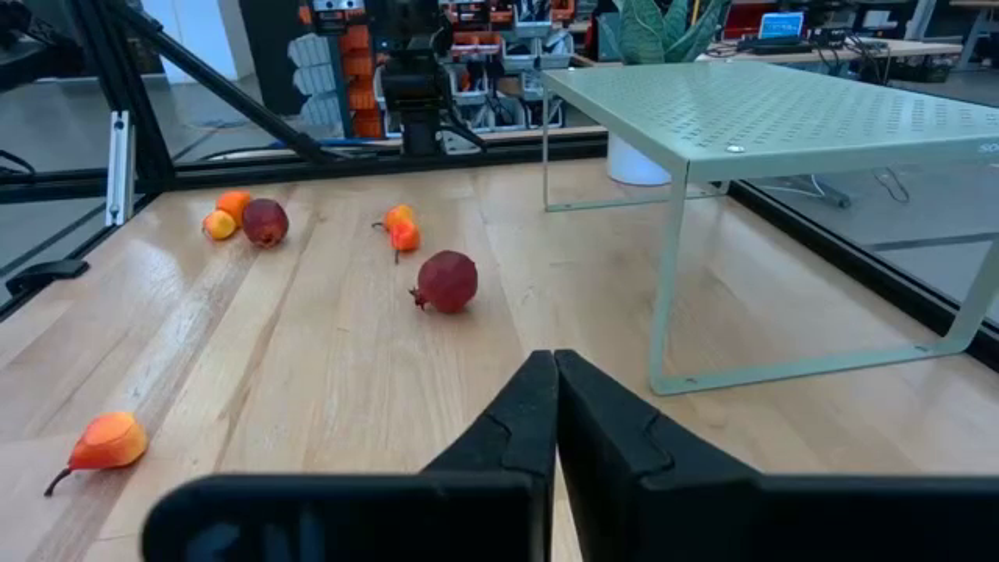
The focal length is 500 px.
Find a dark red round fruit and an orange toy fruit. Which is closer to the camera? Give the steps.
Dark red round fruit: pixel (266, 219), depth ≈ 52.0 cm
Orange toy fruit: pixel (110, 447), depth ≈ 28.1 cm
Comparison: 28.1 < 52.0
Closer to the camera: orange toy fruit
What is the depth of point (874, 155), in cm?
26.0
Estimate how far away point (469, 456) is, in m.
0.061
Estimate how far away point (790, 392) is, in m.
0.324
